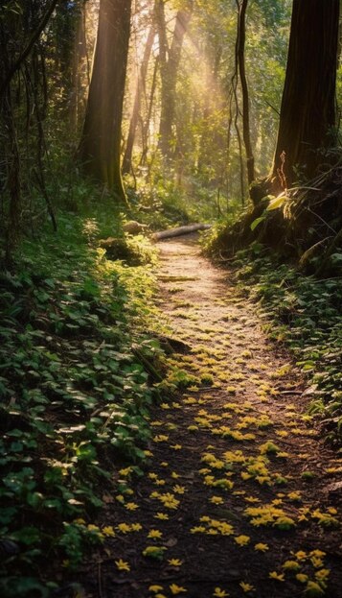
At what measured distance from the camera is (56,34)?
9.93 meters

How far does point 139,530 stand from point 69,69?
453 inches

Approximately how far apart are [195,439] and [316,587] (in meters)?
1.59

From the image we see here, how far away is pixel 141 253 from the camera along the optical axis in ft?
29.7

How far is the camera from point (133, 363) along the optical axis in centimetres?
459

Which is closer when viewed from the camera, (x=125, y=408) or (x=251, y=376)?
(x=125, y=408)

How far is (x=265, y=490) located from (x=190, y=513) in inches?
22.9

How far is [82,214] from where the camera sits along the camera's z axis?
10.0 metres

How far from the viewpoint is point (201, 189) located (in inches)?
1119

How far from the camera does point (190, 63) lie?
3354 centimetres

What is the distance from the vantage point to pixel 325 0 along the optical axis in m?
7.90

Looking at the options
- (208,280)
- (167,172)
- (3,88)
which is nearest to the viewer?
(3,88)

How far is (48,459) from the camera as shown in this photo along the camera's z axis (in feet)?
9.52

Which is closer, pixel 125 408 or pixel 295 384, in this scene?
pixel 125 408

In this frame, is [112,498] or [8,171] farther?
[8,171]

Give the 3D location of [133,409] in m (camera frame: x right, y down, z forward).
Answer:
(-0.29, 0.85, 3.94)

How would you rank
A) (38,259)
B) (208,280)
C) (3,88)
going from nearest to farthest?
(3,88), (38,259), (208,280)

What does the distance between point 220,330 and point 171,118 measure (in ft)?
77.6

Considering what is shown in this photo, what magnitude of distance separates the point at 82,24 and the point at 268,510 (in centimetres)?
1450

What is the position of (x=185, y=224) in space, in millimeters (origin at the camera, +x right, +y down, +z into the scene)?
(467, -2430, 16596)

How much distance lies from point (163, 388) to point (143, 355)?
41 centimetres

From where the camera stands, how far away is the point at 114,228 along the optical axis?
33.2 ft

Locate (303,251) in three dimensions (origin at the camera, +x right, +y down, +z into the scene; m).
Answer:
(1.96, -0.71, 7.56)
